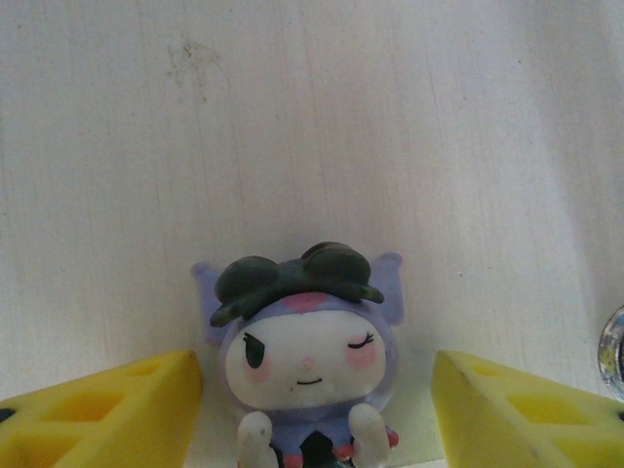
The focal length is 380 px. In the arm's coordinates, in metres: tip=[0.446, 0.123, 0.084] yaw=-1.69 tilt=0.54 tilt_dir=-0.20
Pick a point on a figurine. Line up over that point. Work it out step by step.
Figurine: pixel (304, 356)
Going straight down, the gripper lands at: (315, 370)
Offset right in the picture ≈ -0.004 m
Offset up in the picture ≈ 0.009 m
Picture right, in the arm's axes = (cos(yaw), sin(yaw)) = (cos(-1.69), sin(-1.69)) = (-0.119, -0.993)
Picture up, in the arm's axes = (-sin(yaw), cos(yaw)) = (0.993, -0.119)
Move = offset right × picture right + offset up × picture up = -0.004 × (-0.119, -0.993) + 0.009 × (0.993, -0.119) = (0.009, 0.003) m
Target = tip + move = (0.446, 0.123) + (0.009, 0.003) = (0.455, 0.126) m
Distance to move = √(0.009² + 0.003²) = 0.009 m
Already lined up (within 0.02 m)? 0.009 < 0.02, so yes
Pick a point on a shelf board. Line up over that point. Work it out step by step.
Shelf board: pixel (292, 117)
Going straight down, the gripper lands at: (315, 370)
Offset right in the picture ≈ -0.007 m
Offset up in the picture ≈ 0.065 m
Picture right, in the arm's axes = (cos(yaw), sin(yaw)) = (cos(-1.69), sin(-1.69)) = (-0.119, -0.993)
Picture up, in the arm's axes = (-sin(yaw), cos(yaw)) = (0.993, -0.119)
Move = offset right × picture right + offset up × picture up = -0.007 × (-0.119, -0.993) + 0.065 × (0.993, -0.119) = (0.065, -0.001) m
Target = tip + move = (0.446, 0.123) + (0.065, -0.001) = (0.511, 0.122) m
Distance to move = √(0.065² + (-0.001)²) = 0.065 m
Already lined up (within 0.02 m)? 0.065 ≥ 0.02, so no
